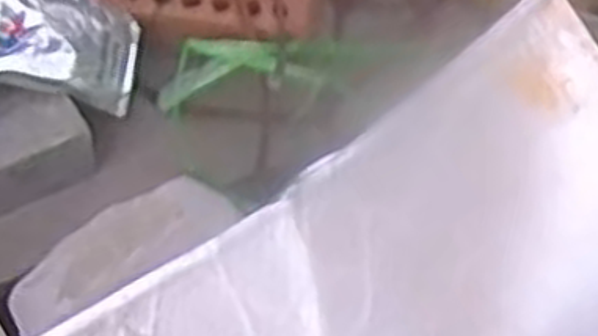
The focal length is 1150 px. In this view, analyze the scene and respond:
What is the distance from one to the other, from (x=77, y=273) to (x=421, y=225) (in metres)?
0.534

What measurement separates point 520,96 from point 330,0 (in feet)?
2.033

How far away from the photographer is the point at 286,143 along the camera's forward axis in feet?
4.009

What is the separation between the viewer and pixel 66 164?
116.1 centimetres

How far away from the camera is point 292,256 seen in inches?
26.94

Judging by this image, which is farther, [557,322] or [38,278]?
[38,278]

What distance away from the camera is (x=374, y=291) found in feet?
2.157

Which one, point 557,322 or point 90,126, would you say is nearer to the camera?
point 557,322

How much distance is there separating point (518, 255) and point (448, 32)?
25.90 inches

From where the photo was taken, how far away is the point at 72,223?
116.7 centimetres

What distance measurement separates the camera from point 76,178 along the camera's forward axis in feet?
3.830

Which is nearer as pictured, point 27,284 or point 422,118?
point 422,118

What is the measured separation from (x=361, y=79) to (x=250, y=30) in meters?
0.133

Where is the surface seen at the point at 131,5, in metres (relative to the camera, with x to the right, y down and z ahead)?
(-0.168, -0.163, 1.165)

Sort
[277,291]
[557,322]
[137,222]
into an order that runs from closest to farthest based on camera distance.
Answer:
[557,322]
[277,291]
[137,222]

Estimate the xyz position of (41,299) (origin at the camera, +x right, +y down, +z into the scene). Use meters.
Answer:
(-0.247, 0.126, 1.109)

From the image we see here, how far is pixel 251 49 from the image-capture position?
1.130 metres

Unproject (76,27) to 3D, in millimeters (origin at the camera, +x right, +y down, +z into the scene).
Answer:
(-213, -134, 1111)

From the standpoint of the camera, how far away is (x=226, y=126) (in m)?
1.213

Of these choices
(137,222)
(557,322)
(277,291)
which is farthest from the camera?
(137,222)

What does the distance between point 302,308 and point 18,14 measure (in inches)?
20.63

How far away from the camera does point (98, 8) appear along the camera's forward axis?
3.754 ft

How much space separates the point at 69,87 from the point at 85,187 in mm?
123
